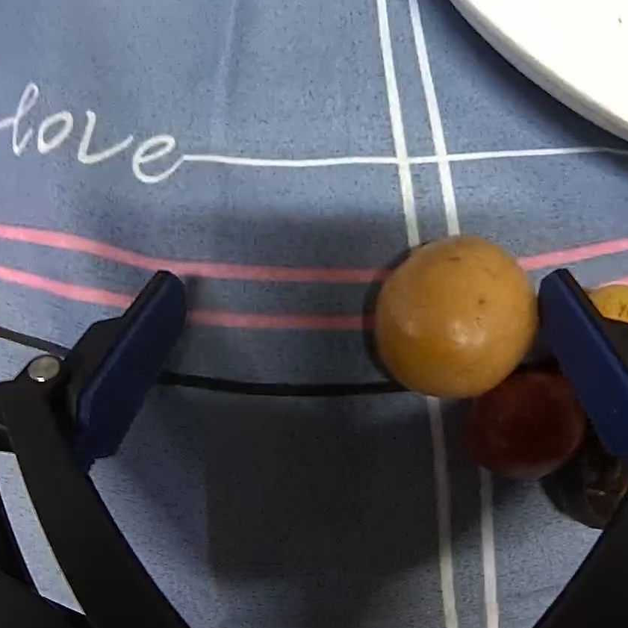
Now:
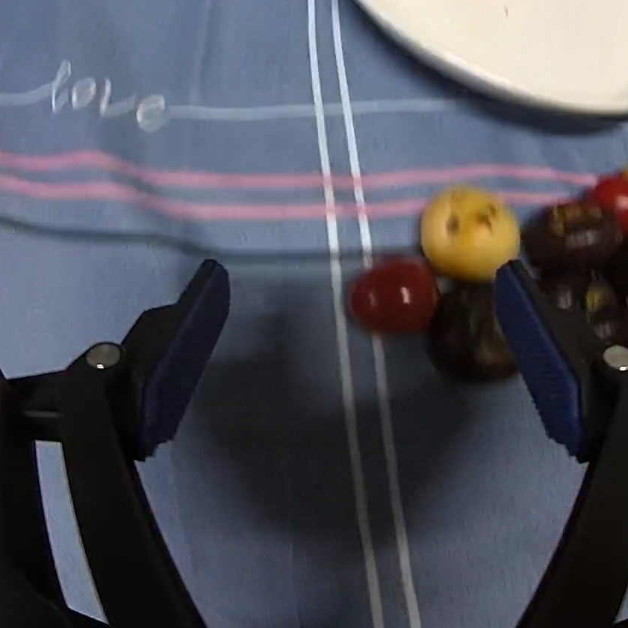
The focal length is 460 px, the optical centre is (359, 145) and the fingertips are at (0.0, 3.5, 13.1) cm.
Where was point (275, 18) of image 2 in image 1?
[332, 18]
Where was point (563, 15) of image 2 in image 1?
out of view
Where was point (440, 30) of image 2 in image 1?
[555, 44]
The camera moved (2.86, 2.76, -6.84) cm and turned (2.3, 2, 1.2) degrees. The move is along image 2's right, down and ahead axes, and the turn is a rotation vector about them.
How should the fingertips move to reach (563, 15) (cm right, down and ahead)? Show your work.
Match in image 1: out of view, so can't triangulate
Estimated depth ≈ 27.9 cm
Right of the camera ≈ 13.7 cm
Down from the camera ≈ -8.7 cm
From the fingertips = (right, down, depth) − fingertips = (13.7, -8.7, 27.9) − (0.0, 3.5, 13.1) = (13.7, -12.2, 14.8) cm
Between the fingers? no
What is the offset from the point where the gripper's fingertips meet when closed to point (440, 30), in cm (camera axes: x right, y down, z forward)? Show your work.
Match in image 1: (555, 44)
Lens distortion: too large to triangulate
Estimated depth ≈ 25.1 cm
Right of the camera ≈ 4.6 cm
Down from the camera ≈ -6.4 cm
From the fingertips = (right, down, depth) − fingertips = (4.6, -6.4, 25.1) − (0.0, 3.5, 13.1) = (4.6, -9.9, 12.0) cm
Between the fingers? no
